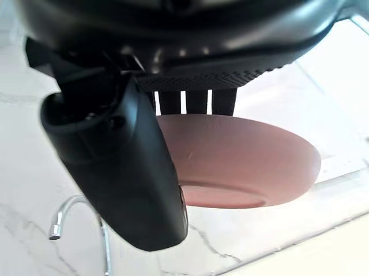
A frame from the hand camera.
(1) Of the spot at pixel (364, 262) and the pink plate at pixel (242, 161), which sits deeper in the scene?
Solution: The spot at pixel (364, 262).
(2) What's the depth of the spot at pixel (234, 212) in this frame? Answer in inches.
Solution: ~23.7 inches.
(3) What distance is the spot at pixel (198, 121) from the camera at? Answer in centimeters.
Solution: ~8.9 centimeters.
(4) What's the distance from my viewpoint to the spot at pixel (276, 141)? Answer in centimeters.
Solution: ~10.2 centimeters.
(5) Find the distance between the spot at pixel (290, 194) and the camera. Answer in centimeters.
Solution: ~12.5 centimeters.
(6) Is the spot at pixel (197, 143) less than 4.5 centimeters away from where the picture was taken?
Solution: No.
